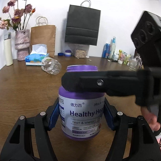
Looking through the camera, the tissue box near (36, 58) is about 36.5 centimetres away.
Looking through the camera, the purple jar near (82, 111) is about 7.8 centimetres away.
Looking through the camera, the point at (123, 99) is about 24.4 centimetres away.
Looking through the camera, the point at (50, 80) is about 28.5 centimetres away.
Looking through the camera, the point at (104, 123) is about 16.3 centimetres away.
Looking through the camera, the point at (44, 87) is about 24.5 centimetres away.
